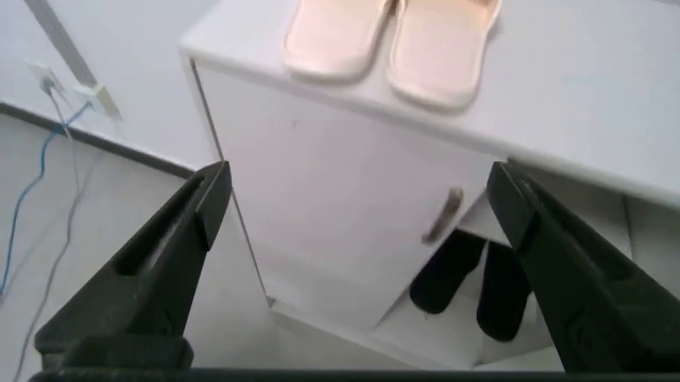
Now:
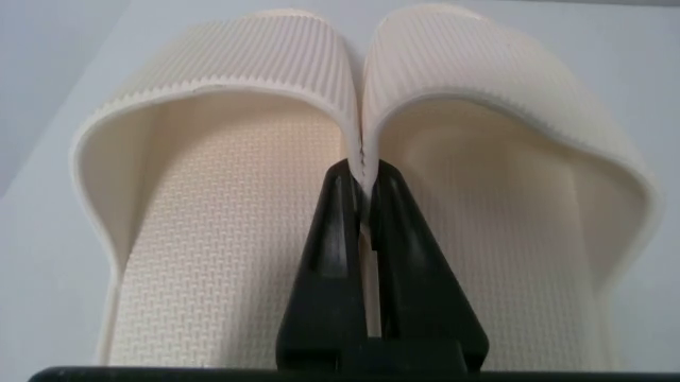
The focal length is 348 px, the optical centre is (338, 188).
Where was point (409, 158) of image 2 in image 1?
out of view
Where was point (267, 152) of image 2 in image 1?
out of view
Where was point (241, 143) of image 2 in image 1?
out of view
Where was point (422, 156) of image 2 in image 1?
out of view
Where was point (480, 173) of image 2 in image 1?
out of view
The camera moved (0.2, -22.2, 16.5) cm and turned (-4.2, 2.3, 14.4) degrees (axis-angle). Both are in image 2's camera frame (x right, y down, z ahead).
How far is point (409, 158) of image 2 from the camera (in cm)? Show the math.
Match in image 1: out of view, so can't triangulate
Depth ≈ 14.4 cm
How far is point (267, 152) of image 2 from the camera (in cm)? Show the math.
Match in image 1: out of view, so can't triangulate
Depth ≈ 14.2 cm
